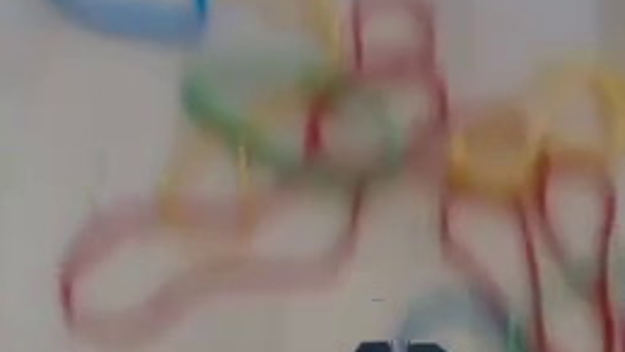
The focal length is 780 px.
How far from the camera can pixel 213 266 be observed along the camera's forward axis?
239 mm

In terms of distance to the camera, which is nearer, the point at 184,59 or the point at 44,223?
the point at 44,223

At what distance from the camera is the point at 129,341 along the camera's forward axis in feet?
0.743

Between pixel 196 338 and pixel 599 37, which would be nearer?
pixel 196 338

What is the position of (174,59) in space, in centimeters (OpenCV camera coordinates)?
(-4.7, -3.9, 27.1)

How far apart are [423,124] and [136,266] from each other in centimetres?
10.6

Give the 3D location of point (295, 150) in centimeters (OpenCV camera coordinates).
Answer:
(-0.6, -0.8, 25.8)

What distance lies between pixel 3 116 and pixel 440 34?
152 mm

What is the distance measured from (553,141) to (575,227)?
3.2cm

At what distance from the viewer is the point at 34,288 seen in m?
0.231

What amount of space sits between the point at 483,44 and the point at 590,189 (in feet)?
0.210

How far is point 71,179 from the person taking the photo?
0.248 metres

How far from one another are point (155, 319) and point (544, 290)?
120 mm

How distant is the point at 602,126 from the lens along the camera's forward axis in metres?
0.272

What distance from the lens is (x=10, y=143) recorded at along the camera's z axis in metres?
0.252

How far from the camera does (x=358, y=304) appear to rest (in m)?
0.237

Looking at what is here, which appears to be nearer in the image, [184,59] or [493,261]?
[493,261]

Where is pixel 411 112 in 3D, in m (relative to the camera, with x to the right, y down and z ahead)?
(0.033, -0.021, 0.269)

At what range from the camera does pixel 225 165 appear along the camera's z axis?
10.02 inches

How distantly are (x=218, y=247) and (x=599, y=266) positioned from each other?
0.398 feet

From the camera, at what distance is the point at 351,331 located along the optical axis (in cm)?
23.3
